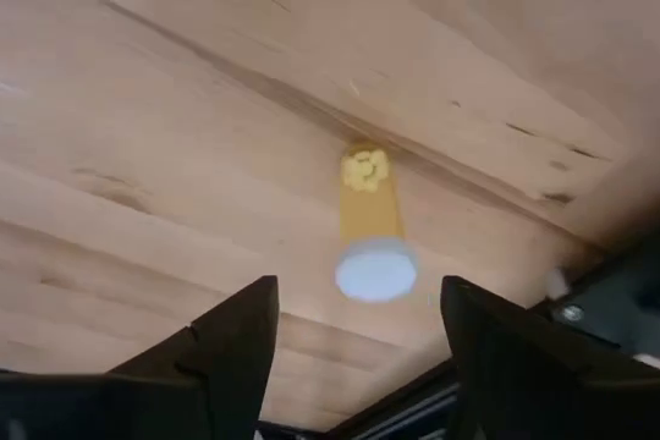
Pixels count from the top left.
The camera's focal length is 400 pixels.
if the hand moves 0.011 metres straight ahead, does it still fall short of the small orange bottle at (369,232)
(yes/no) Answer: Yes.
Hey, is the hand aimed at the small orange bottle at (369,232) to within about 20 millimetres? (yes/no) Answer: Yes.
